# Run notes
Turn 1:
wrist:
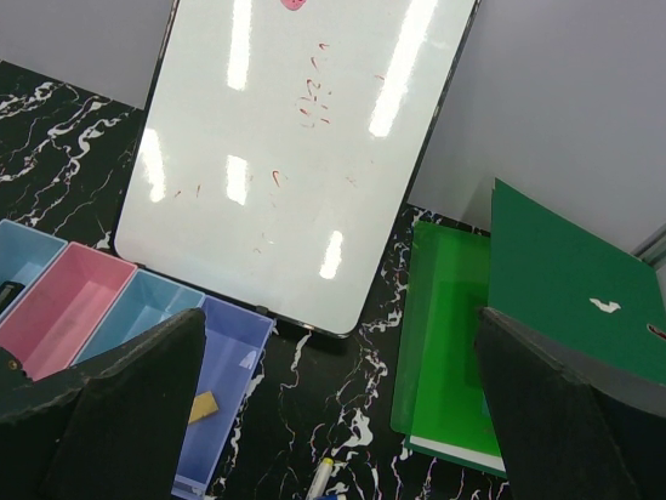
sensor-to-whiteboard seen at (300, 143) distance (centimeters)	51.0
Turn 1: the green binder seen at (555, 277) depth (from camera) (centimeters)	53.6
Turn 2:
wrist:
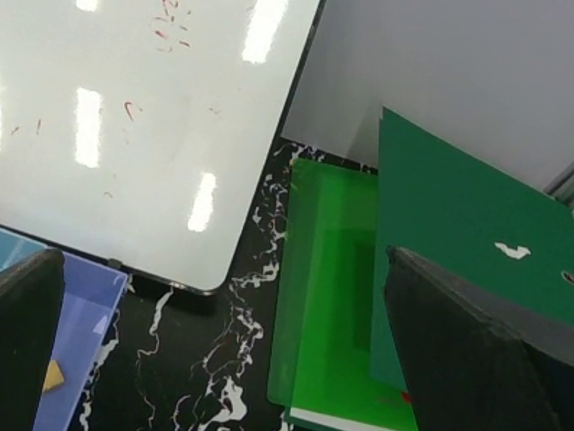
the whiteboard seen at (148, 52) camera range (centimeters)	50.5
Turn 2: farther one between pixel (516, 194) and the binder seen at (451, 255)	pixel (516, 194)
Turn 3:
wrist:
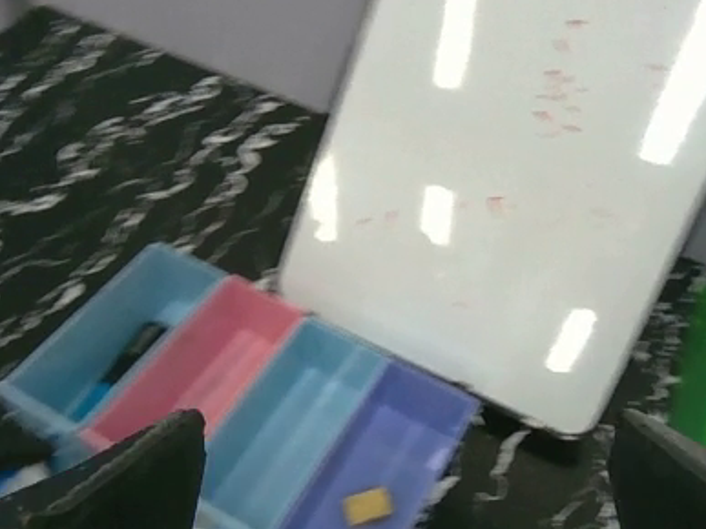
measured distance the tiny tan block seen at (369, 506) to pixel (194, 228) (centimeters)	33.5
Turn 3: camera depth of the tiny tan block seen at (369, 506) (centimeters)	51.1
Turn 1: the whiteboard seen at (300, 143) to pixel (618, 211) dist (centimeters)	44.3
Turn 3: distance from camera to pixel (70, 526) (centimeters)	9.4
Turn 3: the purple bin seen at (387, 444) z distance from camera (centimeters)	55.7
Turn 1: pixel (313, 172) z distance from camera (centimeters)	51.4
